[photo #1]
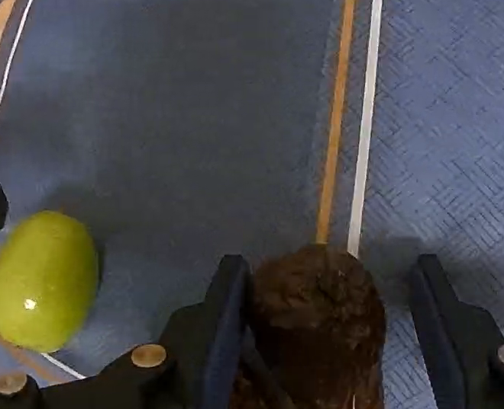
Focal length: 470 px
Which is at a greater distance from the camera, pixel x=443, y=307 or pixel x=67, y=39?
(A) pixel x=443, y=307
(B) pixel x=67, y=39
B
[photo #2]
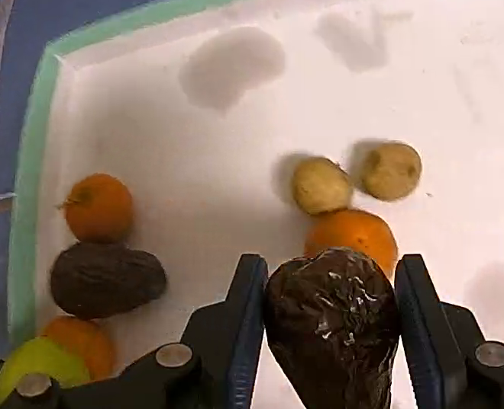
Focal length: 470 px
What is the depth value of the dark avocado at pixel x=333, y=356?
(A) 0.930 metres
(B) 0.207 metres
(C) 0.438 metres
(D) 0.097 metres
D
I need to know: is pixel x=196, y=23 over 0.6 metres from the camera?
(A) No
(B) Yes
A
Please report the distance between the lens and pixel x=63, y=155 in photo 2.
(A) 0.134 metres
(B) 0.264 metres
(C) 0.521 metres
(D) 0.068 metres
B
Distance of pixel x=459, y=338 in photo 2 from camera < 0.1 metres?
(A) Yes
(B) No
A
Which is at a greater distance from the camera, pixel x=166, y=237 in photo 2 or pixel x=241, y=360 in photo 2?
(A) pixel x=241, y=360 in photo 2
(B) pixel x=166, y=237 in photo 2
B
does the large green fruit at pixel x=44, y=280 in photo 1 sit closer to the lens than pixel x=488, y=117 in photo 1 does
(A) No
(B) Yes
A
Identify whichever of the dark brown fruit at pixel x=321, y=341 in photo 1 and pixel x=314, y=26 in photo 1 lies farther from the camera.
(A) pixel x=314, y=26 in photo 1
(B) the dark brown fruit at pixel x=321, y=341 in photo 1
A
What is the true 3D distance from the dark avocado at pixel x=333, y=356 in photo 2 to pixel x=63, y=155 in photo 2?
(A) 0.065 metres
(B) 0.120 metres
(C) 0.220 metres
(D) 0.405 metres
C
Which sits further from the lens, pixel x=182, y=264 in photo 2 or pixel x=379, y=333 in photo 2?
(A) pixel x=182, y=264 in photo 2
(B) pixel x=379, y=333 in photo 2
A
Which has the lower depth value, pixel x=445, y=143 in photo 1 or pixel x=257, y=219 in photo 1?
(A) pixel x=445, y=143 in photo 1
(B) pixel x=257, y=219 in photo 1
A
